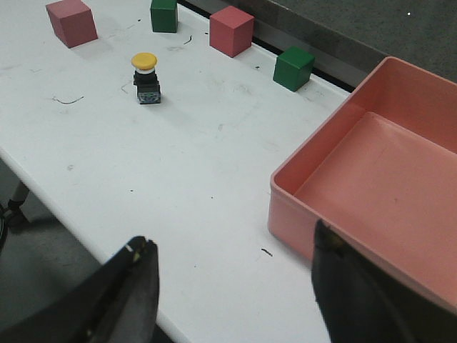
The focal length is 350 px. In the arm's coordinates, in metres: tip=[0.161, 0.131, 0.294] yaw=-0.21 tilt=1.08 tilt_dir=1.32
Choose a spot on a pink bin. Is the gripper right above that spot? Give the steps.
Pink bin: pixel (375, 173)
Spot straight below the gripper: below the picture
Error right in the picture ~ 0.227 m
Error up in the picture ~ 0.269 m
Picture right, in the arm's axes = (cos(yaw), sin(yaw)) = (cos(-0.21), sin(-0.21)) = (0.978, -0.208)
Picture up, in the arm's axes = (-sin(yaw), cos(yaw)) = (0.208, 0.978)
Move = error right * picture right + error up * picture up = 0.227 * (0.978, -0.208) + 0.269 * (0.208, 0.978) = (0.278, 0.216) m
New position = tip + move = (0.161, 0.131) + (0.278, 0.216) = (0.439, 0.347) m
Length of the move = sqrt(0.278**2 + 0.216**2) = 0.352 m
Lined up (within 0.02 m)? 0.352 >= 0.02, so no
